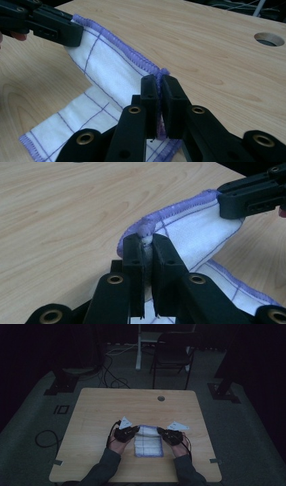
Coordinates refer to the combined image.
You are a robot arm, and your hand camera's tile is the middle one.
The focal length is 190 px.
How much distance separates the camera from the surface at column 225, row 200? 153 millimeters
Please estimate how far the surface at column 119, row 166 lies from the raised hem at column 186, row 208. 288 millimeters
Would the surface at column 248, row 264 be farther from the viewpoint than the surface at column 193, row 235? Yes
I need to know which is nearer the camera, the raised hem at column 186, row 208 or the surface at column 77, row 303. The raised hem at column 186, row 208
